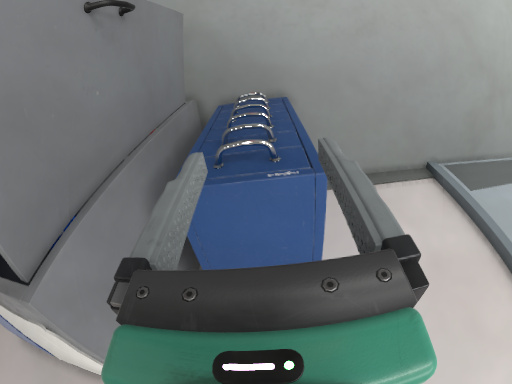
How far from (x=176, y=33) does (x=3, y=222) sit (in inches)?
28.71

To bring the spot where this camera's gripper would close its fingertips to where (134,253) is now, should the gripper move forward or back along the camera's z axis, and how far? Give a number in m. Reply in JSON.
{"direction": "back", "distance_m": 0.079}

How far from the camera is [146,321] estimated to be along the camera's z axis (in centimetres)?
5.1

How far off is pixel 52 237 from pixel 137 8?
481 mm

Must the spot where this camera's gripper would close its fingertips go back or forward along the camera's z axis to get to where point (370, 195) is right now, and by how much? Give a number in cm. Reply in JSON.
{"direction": "back", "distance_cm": 6.8}

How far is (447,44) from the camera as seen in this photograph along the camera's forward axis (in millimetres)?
689

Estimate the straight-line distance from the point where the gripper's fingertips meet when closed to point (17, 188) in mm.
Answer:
275

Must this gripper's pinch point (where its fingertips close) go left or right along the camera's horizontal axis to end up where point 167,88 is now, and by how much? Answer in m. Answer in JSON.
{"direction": "left", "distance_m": 0.271}

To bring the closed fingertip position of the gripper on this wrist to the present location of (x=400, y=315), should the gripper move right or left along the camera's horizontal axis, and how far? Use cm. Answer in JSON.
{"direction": "right", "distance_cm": 3.0}

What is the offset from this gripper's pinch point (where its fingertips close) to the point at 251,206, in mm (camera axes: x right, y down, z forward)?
(-12, 52, 259)

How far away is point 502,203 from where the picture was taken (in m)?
0.690

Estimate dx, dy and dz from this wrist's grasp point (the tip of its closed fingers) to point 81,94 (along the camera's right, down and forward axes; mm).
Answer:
(-271, -123, 108)

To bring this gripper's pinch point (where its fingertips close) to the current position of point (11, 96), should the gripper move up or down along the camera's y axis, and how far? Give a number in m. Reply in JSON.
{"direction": "up", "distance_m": 0.078}

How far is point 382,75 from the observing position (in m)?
0.820

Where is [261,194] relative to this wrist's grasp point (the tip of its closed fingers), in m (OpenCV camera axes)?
(0.006, 0.030, 0.244)

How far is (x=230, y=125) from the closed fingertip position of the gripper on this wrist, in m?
0.463

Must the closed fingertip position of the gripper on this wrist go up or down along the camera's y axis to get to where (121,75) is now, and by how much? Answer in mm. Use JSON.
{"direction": "up", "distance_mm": 204}

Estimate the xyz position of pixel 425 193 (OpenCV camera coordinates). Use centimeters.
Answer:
(78.6, 0.7, 91.1)

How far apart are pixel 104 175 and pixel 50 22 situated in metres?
0.277

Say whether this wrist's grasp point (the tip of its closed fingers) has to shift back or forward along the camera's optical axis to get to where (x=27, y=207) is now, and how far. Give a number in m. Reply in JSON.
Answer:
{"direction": "forward", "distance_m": 0.024}
